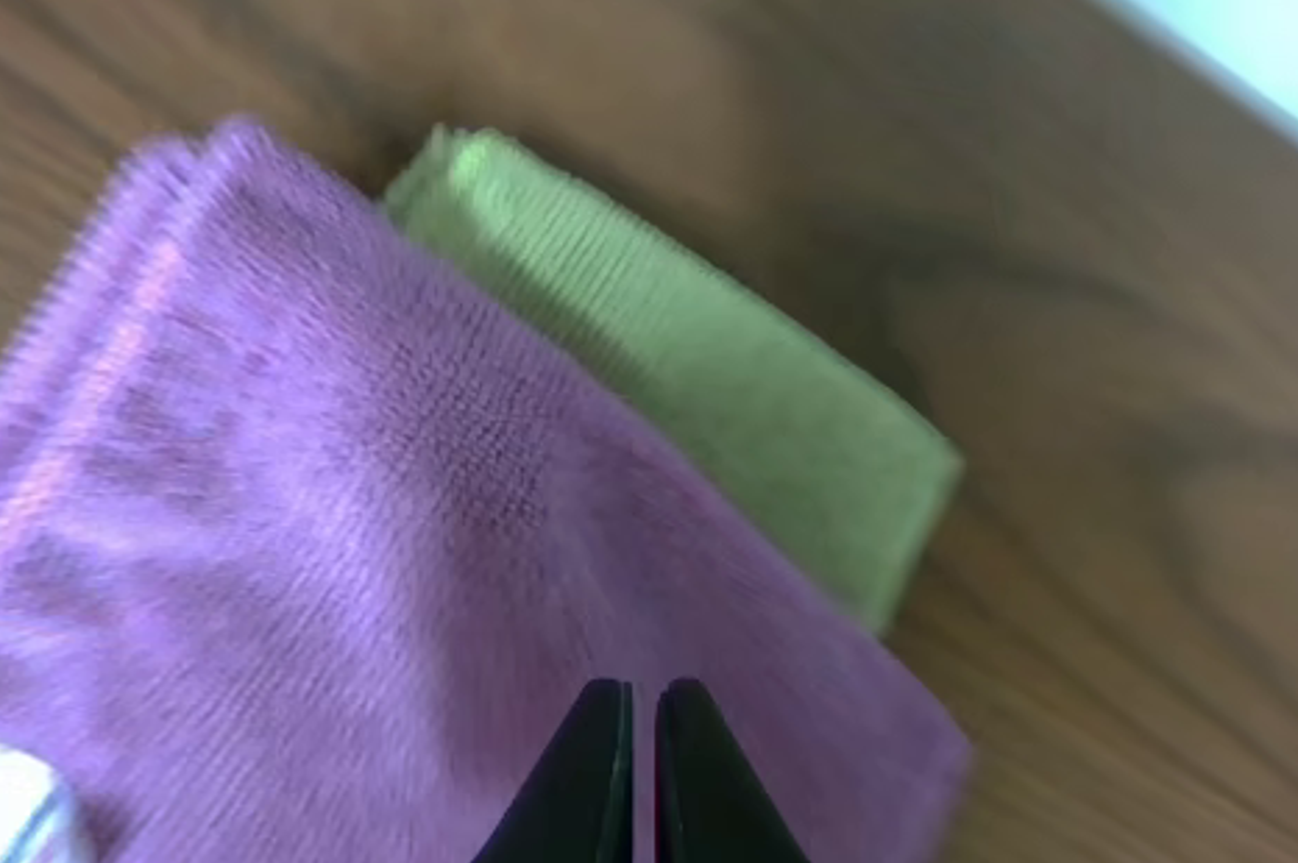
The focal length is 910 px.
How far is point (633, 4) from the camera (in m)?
0.196
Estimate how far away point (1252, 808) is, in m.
0.213
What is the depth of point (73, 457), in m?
0.117
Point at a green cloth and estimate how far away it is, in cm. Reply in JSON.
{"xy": [795, 432], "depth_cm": 17.0}
